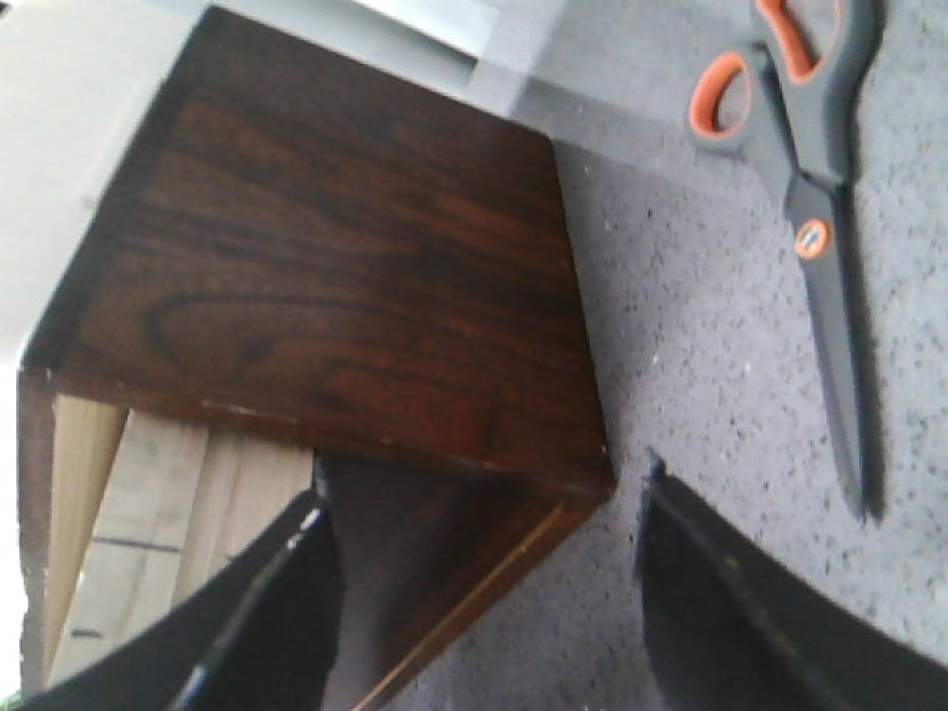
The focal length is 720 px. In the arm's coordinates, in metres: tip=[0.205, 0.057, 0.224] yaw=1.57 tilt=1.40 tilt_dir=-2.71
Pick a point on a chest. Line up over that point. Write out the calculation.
Chest: at (342, 252)
Going straight down, the gripper lands: right of the picture
Error right in the picture ≈ -0.100 m
Error up in the picture ≈ 0.177 m
Picture right, in the arm's axes = (cos(yaw), sin(yaw)) = (cos(1.57), sin(1.57)) = (0.001, 1.000)
Picture up, in the arm's axes = (-sin(yaw), cos(yaw)) = (-1.000, 0.001)
Move = error right × picture right + error up × picture up = -0.100 × (0.001, 1.000) + 0.177 × (-1.000, 0.001) = (-0.177, -0.100) m
New position = tip + move = (0.205, 0.057) + (-0.177, -0.100) = (0.028, -0.043) m
Distance to move = √((-0.177)² + (-0.100)²) = 0.203 m
Lined up before moving (within 0.02 m)? 0.203 ≥ 0.02, so no
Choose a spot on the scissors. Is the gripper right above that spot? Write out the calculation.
Scissors: at (808, 194)
Going straight down, the gripper lands: right of the picture
Error right in the picture ≈ 0.021 m, ignoring height (the point only appears left of the landing spot because of the viewpoint)
Error up in the picture ≈ 0.111 m
Picture right, in the arm's axes = (cos(yaw), sin(yaw)) = (cos(1.57), sin(1.57)) = (0.001, 1.000)
Picture up, in the arm's axes = (-sin(yaw), cos(yaw)) = (-1.000, 0.001)
Move = error right × picture right + error up × picture up = 0.021 × (0.001, 1.000) + 0.111 × (-1.000, 0.001) = (-0.111, 0.021) m
New position = tip + move = (0.205, 0.057) + (-0.111, 0.021) = (0.094, 0.078) m
Distance to move = √((-0.111)² + 0.021²) = 0.113 m
Lined up (within 0.02 m)? 0.113 ≥ 0.02, so no
